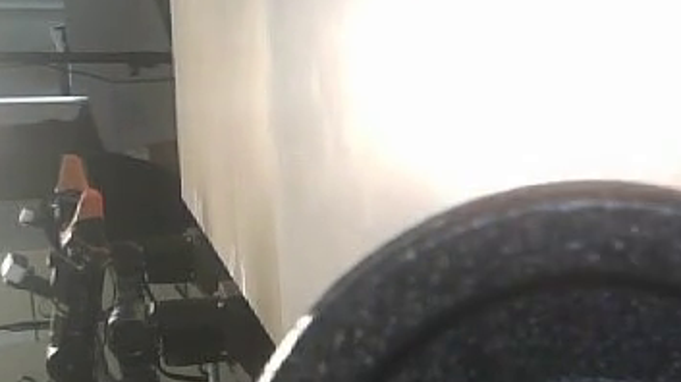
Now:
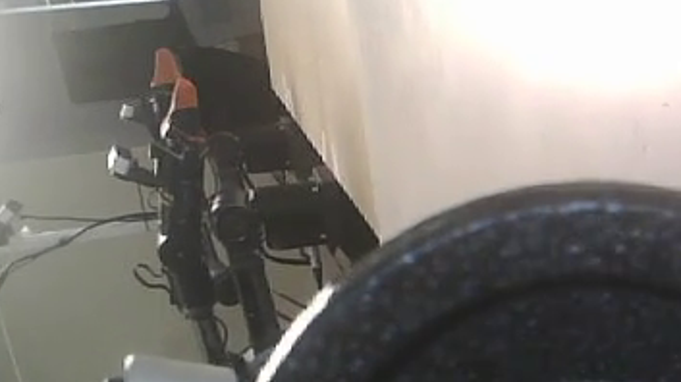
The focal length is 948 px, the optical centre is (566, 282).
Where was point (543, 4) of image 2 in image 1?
[464, 138]
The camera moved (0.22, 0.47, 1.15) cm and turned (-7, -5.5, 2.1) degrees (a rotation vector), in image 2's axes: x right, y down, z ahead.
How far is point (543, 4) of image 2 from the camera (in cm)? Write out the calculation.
Match in image 1: (464, 138)
Lens distortion: small
Corrected for the turn = (464, 138) rotated by (7, 5.5, -2.1) degrees = (547, 20)
Disparity in y = 20 - 4 = 16 px
Pixels from centre = 20 - 282 = -262 px
Depth = (focal length * move down - pixels from centre * move ahead) / disparity = (948 * 0.47 - (-262) * 1.15) / 16 = (445.56 - (-301.3)) / 16 = 746.86 / 16 = 46.7 cm
